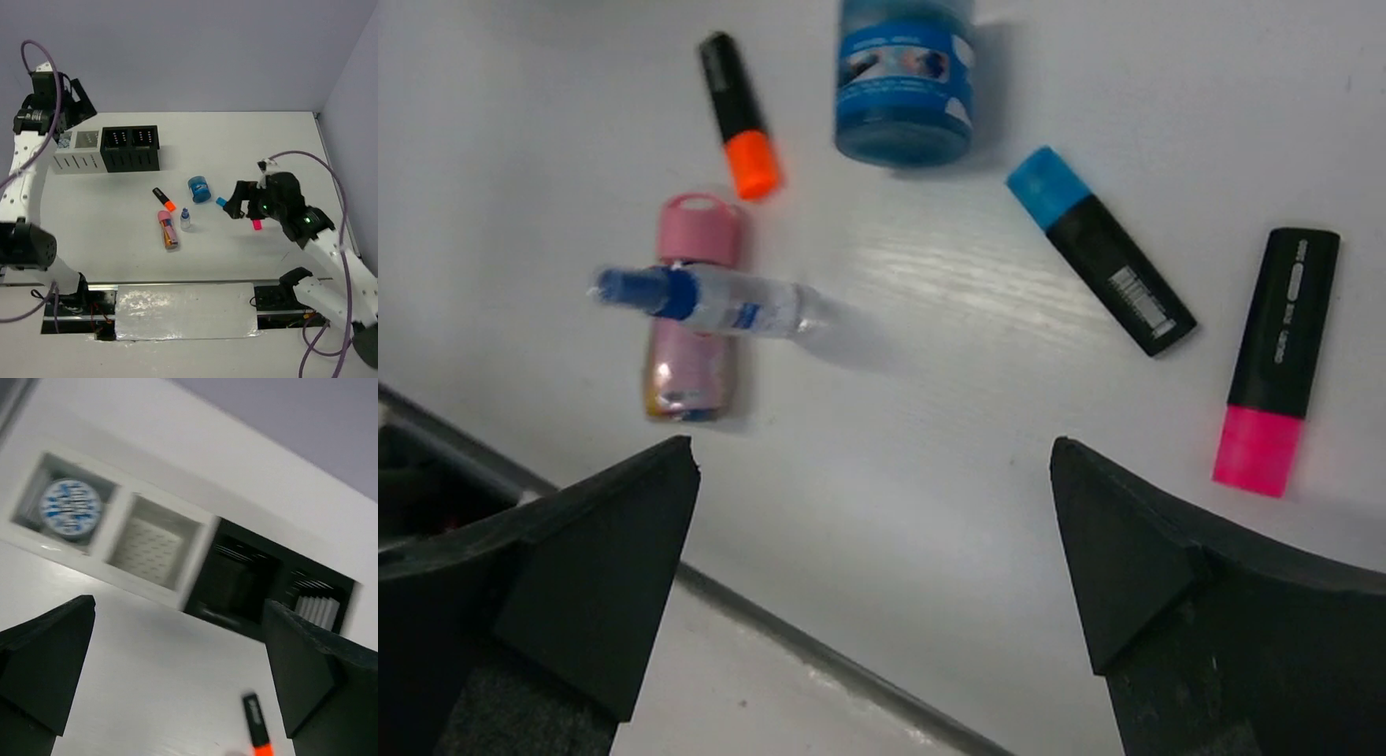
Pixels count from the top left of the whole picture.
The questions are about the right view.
How far does the hand have to reach forward to get level with the blue-capped highlighter seen at (1104, 254)? [millimeters]
=> roughly 129 millimetres
Are you pointing at the blue-capped highlighter seen at (1104, 254) closely enough that the miss is under 50 millimetres?
=> no
